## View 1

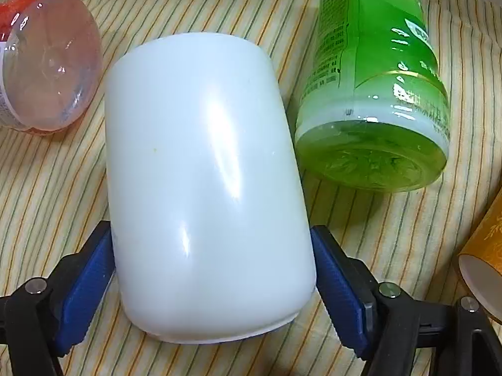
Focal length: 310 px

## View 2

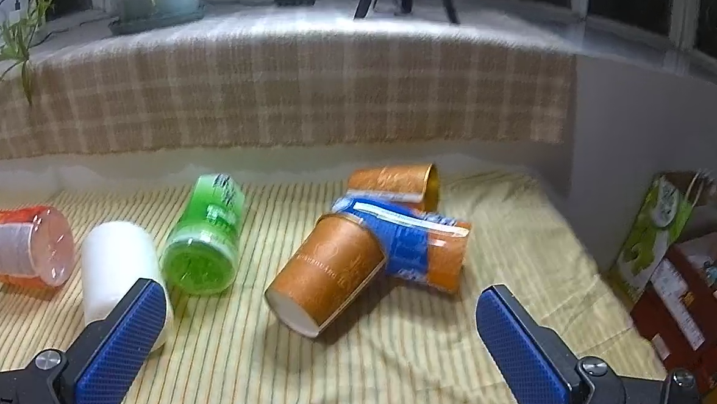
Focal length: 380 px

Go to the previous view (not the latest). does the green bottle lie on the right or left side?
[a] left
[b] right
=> b
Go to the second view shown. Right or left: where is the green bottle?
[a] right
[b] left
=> b
